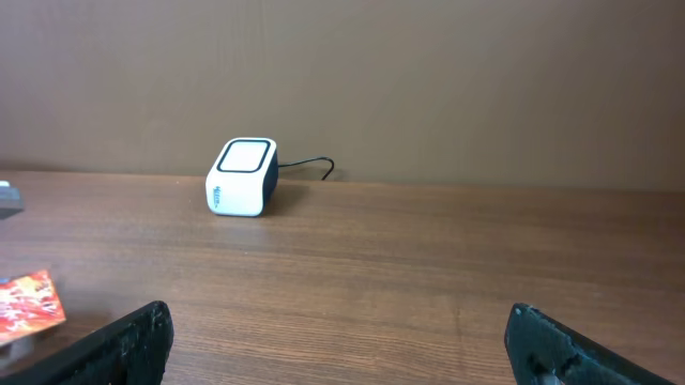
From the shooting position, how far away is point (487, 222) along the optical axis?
19.30 inches

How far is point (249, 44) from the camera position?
0.563 m

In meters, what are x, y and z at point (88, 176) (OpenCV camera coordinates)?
(-0.497, -0.029, 0.682)

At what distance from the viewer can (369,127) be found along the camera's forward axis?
23.40 inches

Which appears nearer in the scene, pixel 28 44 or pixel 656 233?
pixel 656 233

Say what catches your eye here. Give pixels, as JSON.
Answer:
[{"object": "thin black cable", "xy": [320, 158]}]

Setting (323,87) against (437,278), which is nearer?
(437,278)

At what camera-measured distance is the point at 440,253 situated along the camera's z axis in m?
0.428

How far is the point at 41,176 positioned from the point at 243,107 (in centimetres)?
45.0

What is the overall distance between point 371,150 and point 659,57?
0.430 meters

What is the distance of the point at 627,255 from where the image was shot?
1.368 feet

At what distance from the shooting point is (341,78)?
1.854 feet

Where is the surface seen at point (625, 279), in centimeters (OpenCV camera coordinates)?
(31.5, 9.7, 37.8)

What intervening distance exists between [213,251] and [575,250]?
17.89 inches

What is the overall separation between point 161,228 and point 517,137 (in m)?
0.569

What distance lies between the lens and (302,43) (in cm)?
55.1

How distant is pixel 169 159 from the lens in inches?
26.83

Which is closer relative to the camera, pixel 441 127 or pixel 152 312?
pixel 152 312
